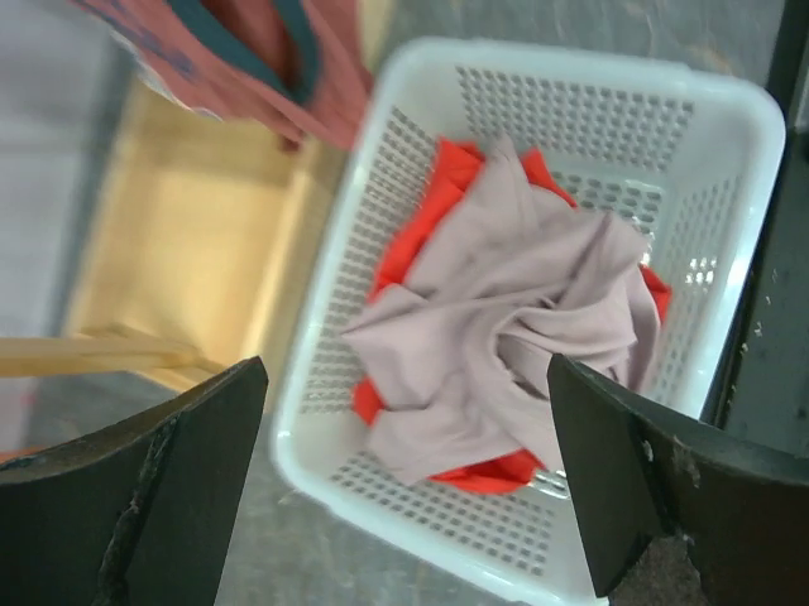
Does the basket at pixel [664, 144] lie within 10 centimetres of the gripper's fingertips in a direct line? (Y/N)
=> N
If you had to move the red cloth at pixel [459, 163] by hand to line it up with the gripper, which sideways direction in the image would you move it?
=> left
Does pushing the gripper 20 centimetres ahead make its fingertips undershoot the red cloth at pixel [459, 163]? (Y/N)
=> Y
